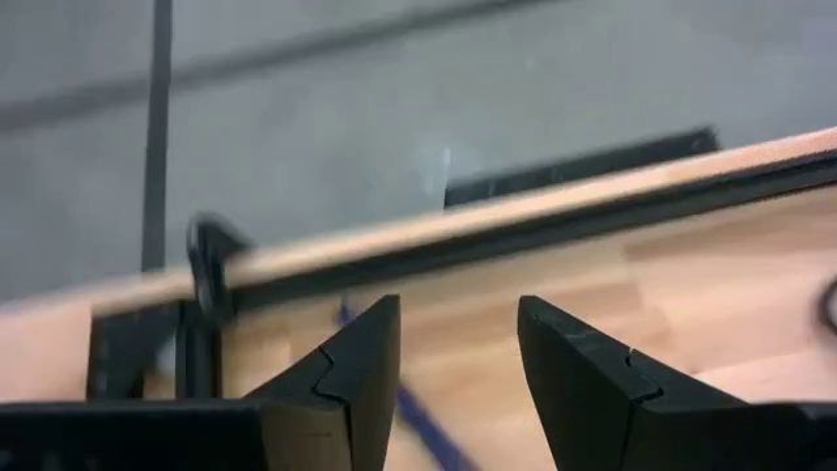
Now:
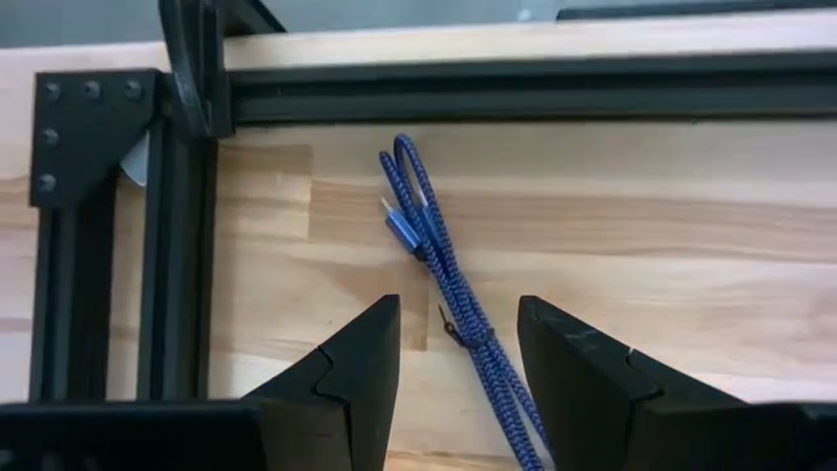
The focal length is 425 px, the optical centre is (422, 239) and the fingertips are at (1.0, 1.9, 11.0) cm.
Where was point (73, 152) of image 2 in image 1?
[120, 360]
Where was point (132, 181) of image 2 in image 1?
[158, 373]
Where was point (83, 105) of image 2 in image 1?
[127, 328]
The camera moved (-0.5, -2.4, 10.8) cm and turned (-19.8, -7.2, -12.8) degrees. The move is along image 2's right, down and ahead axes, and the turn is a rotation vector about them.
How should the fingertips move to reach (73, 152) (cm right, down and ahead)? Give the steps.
Match in image 1: (120, 360)
Lens distortion: small
With the camera's turn undone = (120, 360) rotated by (19.8, 7.2, 12.8) degrees = (195, 150)
Shift in x = 195 − 73 = 122 px
Pixels from centre = 195 − 422 = -227 px
Depth = (focal length × move right − pixels from centre × move ahead) ÷ shift = (425 × (-0.5) − (-227) × 10.8) ÷ 122 = (-212.5 − (-2451.6)) ÷ 122 = 2239.1 ÷ 122 = 18.4 cm
Right of the camera ≈ -15.3 cm
Down from the camera ≈ -3.8 cm
Offset = (right, down, depth) − fingertips = (-15.3, -3.8, 18.4) − (1.0, 1.9, 11.0) = (-16.3, -5.7, 7.4) cm
Would the fingertips close on that exact spot? no
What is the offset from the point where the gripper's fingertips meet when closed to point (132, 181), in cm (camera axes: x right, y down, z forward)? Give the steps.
Match in image 1: (158, 373)
Lens distortion: small
With the camera's turn undone = (158, 373) rotated by (19.8, 7.2, 12.8) degrees = (227, 169)
Shift in x = 227 − 132 = 95 px
Pixels from centre = 227 − 422 = -195 px
Depth = (focal length × move right − pixels from centre × move ahead) ÷ shift = (425 × (-0.5) − (-195) × 10.8) ÷ 95 = (-212.5 − (-2106)) ÷ 95 = 1893.5 ÷ 95 = 19.9 cm
Right of the camera ≈ -13.7 cm
Down from the camera ≈ -2.8 cm
Offset = (right, down, depth) − fingertips = (-13.7, -2.8, 19.9) − (1.0, 1.9, 11.0) = (-14.7, -4.7, 8.9) cm
Would the fingertips close on that exact spot? no
